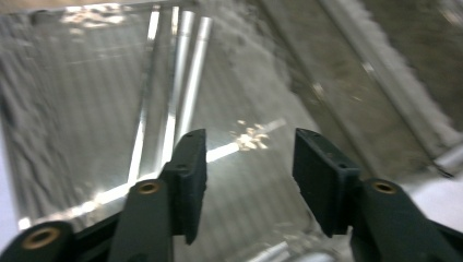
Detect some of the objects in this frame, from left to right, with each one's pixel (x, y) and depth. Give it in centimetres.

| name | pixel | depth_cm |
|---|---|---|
| silver metal rod | [154, 20] | 22.9 |
| silver metal rod | [180, 58] | 21.7 |
| silver metal rod | [205, 24] | 24.0 |

